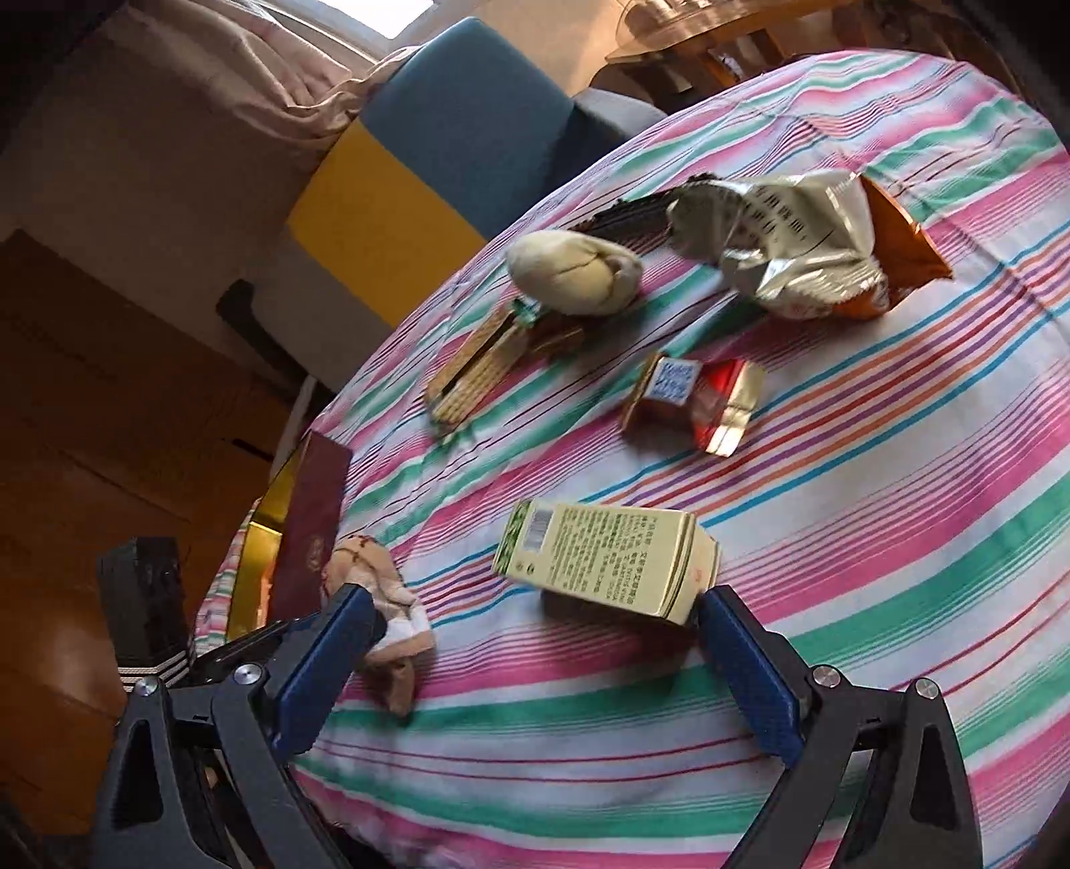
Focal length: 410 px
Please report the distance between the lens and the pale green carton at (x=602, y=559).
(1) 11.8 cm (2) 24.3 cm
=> 1
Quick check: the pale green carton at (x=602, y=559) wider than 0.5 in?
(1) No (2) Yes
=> 2
